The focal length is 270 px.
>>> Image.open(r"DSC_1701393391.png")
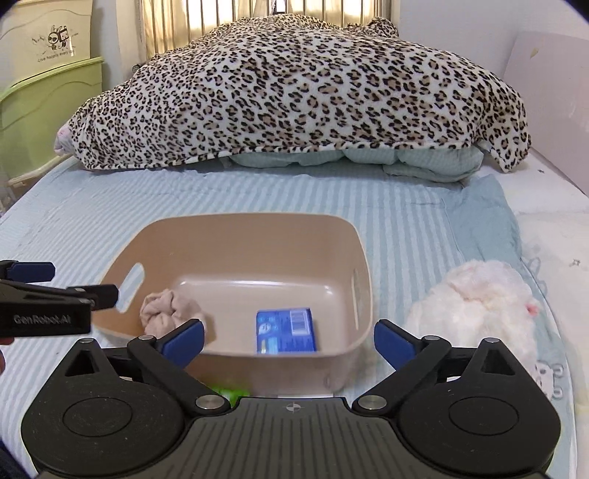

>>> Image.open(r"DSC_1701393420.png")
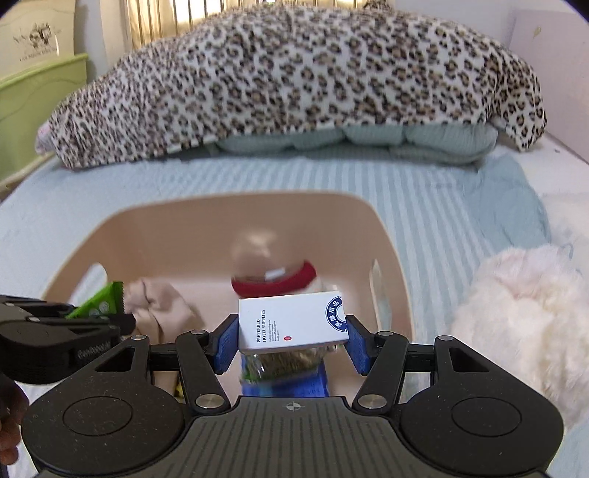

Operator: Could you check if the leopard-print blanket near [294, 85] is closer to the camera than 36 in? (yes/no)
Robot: yes
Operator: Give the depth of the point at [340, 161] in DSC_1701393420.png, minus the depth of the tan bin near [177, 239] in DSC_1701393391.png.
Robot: 6.8 in
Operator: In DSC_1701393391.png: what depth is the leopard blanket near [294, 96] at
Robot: approx. 21.2 in
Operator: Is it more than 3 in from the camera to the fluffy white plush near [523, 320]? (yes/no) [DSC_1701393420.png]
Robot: yes
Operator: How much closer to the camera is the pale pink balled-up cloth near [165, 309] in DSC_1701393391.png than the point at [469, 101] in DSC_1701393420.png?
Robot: 3.2 in
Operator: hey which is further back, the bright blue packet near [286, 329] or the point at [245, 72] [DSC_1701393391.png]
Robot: the point at [245, 72]
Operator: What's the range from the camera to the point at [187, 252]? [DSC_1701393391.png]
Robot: approx. 15.6 in
